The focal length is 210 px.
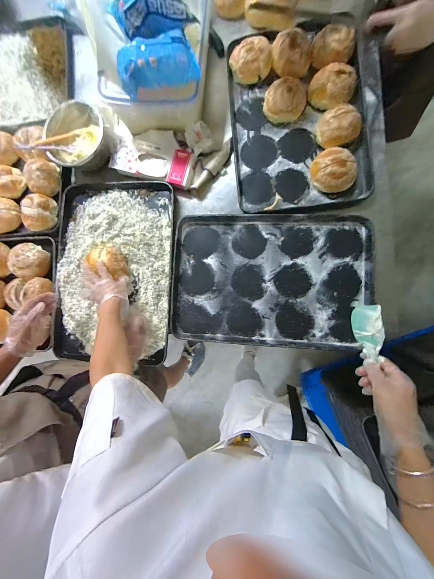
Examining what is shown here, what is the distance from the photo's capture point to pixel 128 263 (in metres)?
0.707

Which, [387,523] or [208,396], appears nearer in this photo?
[387,523]

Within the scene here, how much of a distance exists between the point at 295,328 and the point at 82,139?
91.8 cm

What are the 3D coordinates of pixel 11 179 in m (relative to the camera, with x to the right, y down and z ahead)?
(-0.724, -0.385, 0.753)

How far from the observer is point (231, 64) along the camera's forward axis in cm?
67.6

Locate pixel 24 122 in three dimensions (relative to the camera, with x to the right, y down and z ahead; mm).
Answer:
(-682, -591, 758)

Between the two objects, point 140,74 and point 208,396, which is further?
point 208,396

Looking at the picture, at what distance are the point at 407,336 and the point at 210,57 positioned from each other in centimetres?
161.3

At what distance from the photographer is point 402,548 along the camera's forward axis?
0.237 metres

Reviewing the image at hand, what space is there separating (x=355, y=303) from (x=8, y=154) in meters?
1.289

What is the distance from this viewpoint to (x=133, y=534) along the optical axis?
18.0cm

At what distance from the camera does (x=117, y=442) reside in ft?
0.809

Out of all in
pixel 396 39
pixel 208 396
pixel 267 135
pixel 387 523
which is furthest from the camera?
pixel 208 396

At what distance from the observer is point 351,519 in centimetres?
24.8

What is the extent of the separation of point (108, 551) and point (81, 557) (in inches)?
0.75

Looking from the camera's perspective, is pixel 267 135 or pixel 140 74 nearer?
pixel 140 74

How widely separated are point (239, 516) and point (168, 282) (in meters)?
0.565

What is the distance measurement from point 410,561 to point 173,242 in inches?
28.16

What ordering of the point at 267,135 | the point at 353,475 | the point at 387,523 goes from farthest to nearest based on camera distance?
the point at 267,135 > the point at 353,475 > the point at 387,523

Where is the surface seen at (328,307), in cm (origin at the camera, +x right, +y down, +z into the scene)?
(33.4, 5.5, 64.0)

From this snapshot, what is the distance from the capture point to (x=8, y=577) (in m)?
0.241

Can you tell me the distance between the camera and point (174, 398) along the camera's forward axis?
4.532ft

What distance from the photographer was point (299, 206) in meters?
0.653
